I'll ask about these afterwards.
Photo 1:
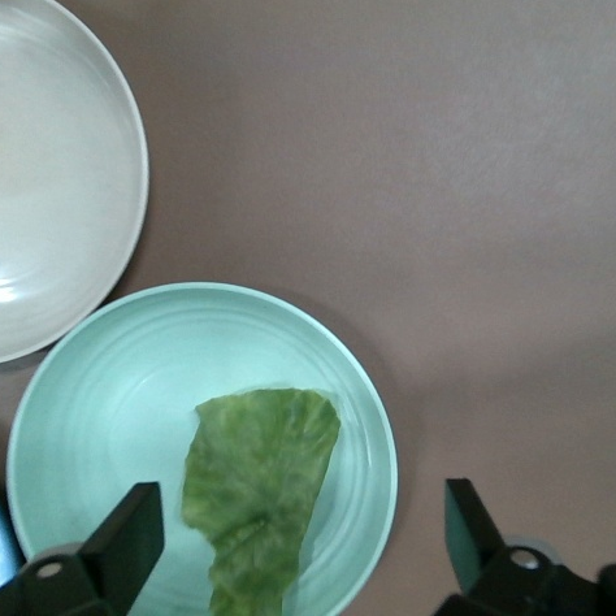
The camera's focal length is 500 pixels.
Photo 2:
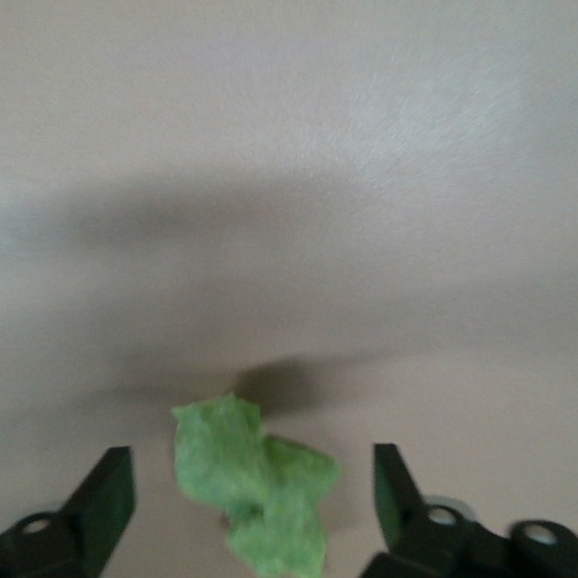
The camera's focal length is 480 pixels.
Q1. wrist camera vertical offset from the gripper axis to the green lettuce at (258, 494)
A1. 4.8 cm down.

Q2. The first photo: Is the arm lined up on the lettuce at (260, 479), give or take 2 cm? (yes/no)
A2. No.

